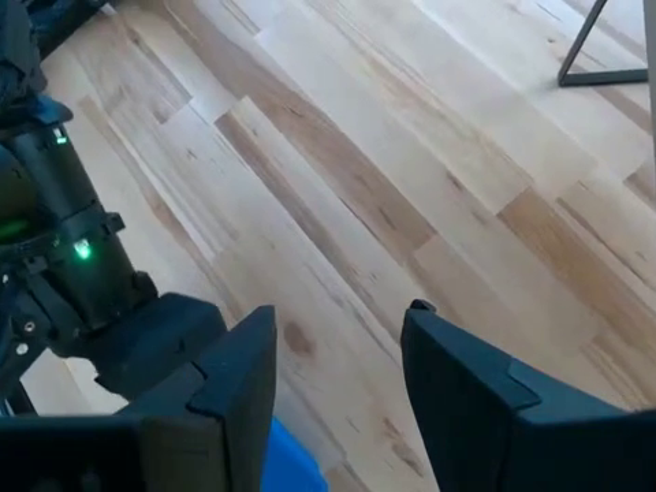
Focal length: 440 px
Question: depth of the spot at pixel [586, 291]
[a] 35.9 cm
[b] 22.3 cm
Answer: a

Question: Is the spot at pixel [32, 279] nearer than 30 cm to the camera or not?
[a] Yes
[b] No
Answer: a

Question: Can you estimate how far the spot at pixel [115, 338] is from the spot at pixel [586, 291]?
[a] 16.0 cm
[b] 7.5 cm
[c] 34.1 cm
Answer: c

